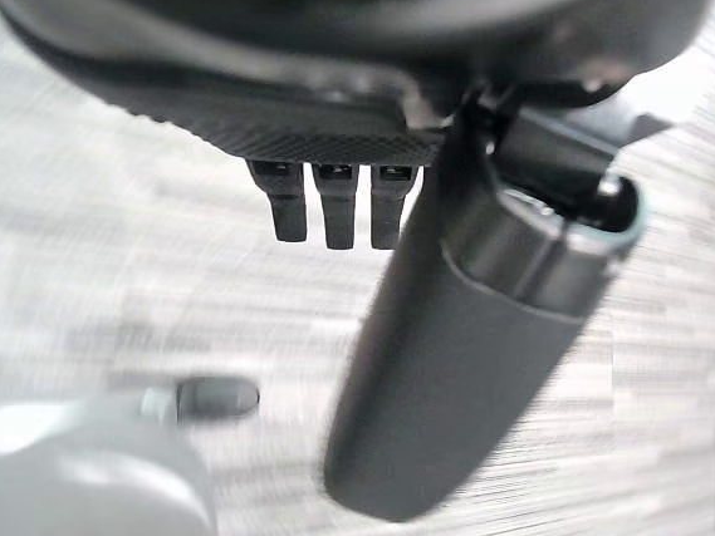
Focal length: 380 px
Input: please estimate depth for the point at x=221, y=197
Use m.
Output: 0.576 meters
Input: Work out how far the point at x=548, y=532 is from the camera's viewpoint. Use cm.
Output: 72.5 centimeters
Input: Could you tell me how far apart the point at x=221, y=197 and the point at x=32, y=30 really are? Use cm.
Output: 54.9 centimeters
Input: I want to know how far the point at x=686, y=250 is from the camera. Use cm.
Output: 92.0 centimeters
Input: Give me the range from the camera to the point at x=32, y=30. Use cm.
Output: 5.4 centimeters
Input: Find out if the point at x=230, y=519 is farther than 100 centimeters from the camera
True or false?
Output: False
